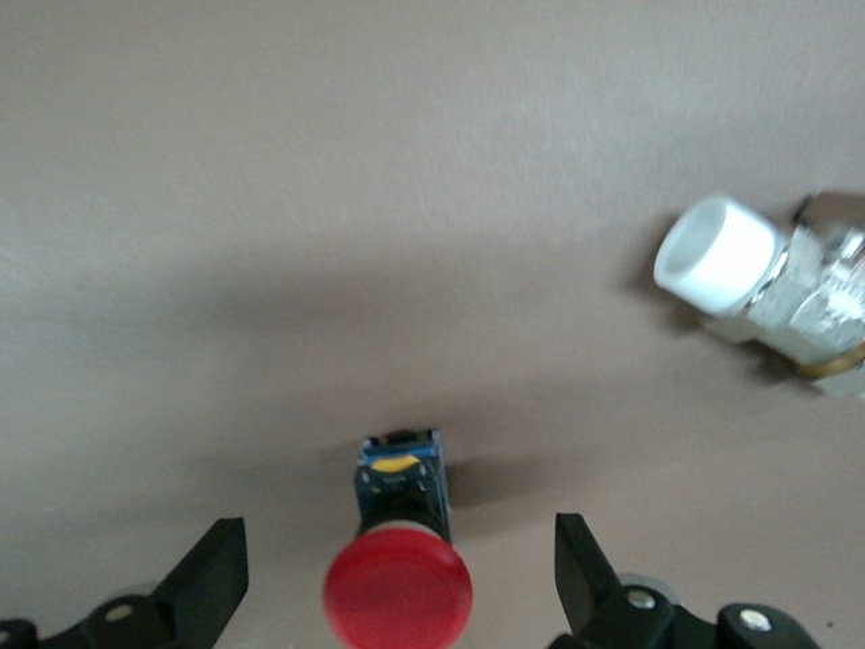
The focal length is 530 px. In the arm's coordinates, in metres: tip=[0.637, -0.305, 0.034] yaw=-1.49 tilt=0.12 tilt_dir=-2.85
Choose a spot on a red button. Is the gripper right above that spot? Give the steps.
Red button: at (396, 595)
Spot straight below the gripper: (403, 528)
Offset right in the picture ≈ -0.001 m
Offset up in the picture ≈ 0.002 m
Picture right, in the arm's axes = (cos(yaw), sin(yaw)) = (cos(-1.49), sin(-1.49)) = (0.081, -0.997)
Picture up, in the arm's axes = (-sin(yaw), cos(yaw)) = (0.997, 0.081)
Move = offset right · picture right + offset up · picture up = -0.001 · (0.081, -0.997) + 0.002 · (0.997, 0.081) = (0.002, 0.001) m
Target = tip + move = (0.637, -0.305) + (0.002, 0.001) = (0.639, -0.304) m
Length of the move = √(0.002² + 0.001²) = 0.002 m
Lined up (within 0.02 m)? 0.002 < 0.02, so yes
